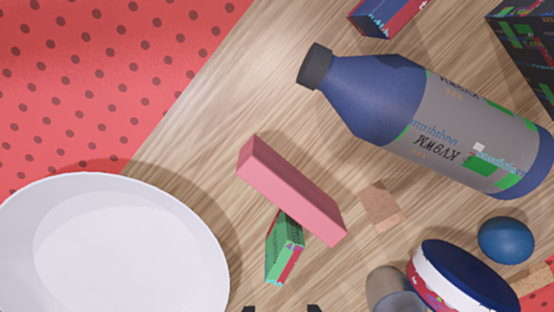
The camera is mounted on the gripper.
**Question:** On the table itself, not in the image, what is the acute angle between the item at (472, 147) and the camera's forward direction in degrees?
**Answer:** 61°

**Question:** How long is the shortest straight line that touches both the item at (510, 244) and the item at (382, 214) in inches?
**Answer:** 4 inches

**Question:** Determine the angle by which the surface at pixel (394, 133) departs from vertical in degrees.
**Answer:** 61°

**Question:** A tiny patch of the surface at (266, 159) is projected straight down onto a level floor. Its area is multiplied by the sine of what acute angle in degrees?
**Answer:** 0°

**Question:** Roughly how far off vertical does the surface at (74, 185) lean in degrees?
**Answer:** 49°

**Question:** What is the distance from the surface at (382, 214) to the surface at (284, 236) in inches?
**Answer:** 3 inches

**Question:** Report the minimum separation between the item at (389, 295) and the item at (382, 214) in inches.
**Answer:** 3 inches

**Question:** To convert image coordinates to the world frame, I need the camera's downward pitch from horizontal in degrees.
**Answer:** 69°

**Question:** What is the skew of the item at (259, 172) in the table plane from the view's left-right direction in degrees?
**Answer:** 42°

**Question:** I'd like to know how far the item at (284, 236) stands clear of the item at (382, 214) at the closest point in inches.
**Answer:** 2 inches

